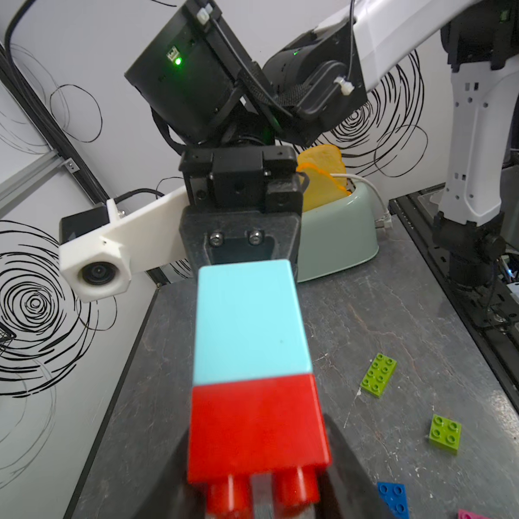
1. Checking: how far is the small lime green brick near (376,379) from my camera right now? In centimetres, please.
That's 45.8 centimetres.
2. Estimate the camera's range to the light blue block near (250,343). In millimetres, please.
It's about 81 millimetres away.
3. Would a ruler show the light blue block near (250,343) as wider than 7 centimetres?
nope
